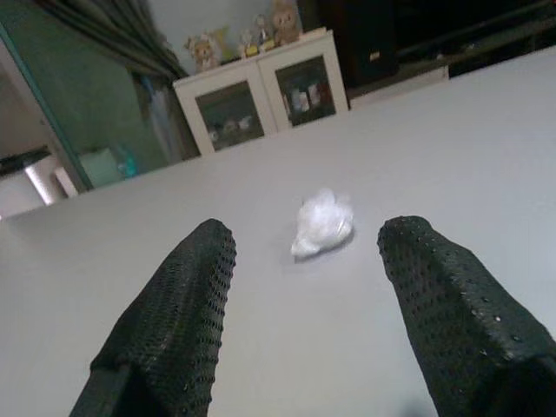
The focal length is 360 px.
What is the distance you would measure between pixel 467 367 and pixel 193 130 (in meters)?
1.242

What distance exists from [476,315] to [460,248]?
1.8 cm

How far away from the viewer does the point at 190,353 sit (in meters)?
0.065

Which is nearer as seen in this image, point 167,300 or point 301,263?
point 167,300

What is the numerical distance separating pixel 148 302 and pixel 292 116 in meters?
1.306

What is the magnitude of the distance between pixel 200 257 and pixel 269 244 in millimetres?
267

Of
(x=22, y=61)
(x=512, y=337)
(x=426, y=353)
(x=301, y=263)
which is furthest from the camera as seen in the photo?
(x=22, y=61)

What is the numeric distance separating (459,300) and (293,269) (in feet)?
0.769

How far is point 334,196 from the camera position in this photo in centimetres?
32.3

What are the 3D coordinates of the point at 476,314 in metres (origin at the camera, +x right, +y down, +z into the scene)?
(0.034, 0.019, 0.061)

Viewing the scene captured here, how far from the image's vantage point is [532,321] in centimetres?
6.1

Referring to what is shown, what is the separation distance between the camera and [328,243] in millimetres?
307

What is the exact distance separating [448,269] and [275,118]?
1262 mm

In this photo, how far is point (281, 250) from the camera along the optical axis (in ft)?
1.073

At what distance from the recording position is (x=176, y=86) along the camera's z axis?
1164 mm

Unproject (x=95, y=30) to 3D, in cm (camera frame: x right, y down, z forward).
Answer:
(-65.0, -61.8, 123.0)

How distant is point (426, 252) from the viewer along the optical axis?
7.8 centimetres

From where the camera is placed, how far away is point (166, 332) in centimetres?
6.0

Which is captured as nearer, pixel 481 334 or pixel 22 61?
pixel 481 334

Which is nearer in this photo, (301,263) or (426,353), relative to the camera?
(426,353)

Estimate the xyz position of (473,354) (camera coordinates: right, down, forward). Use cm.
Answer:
(3.4, 2.6, 6.2)

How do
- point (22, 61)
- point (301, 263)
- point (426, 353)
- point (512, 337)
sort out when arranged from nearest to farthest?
point (512, 337)
point (426, 353)
point (301, 263)
point (22, 61)

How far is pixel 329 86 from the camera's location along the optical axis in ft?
4.223
